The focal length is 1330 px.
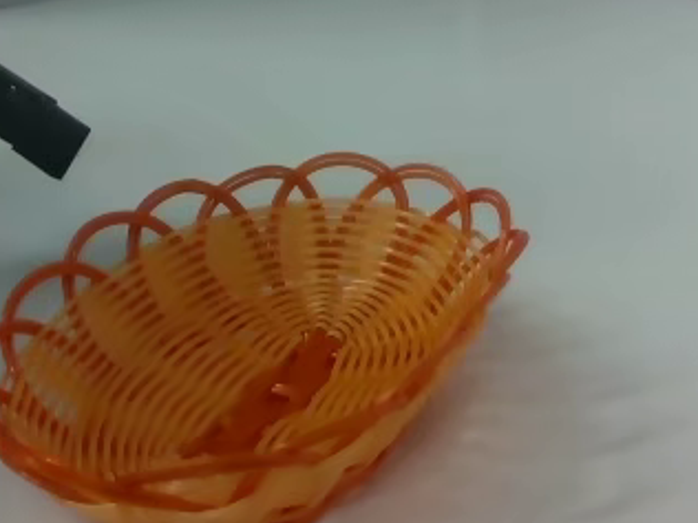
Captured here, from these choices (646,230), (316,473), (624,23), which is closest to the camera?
(316,473)

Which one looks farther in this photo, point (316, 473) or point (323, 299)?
point (323, 299)

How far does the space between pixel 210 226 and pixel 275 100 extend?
22.5 cm

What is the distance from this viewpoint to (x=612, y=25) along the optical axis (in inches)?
27.30

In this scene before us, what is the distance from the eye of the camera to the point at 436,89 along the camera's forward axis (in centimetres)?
62.0

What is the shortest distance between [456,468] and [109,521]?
0.094 m

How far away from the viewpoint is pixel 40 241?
490 millimetres

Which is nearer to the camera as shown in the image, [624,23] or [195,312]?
[195,312]

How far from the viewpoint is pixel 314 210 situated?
406mm

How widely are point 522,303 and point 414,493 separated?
105 mm

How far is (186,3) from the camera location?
0.783 m

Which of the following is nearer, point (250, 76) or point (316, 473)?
point (316, 473)

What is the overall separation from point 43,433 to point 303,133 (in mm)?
265

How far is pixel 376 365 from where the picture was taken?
0.368 metres

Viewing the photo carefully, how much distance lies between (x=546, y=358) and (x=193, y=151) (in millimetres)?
219

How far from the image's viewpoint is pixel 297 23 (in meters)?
0.731

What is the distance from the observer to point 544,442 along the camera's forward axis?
1.194 feet

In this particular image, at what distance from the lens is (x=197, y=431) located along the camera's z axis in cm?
35.9

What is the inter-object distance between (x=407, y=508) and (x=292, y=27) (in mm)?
433

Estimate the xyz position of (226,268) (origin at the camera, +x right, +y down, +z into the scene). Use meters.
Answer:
(-0.037, 0.002, 0.398)

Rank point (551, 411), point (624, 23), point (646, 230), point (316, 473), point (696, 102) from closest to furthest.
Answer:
point (316, 473) < point (551, 411) < point (646, 230) < point (696, 102) < point (624, 23)

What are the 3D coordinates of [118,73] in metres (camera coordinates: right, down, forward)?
(-0.117, -0.095, 0.667)

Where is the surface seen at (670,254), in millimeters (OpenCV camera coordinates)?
(106, -3, 458)
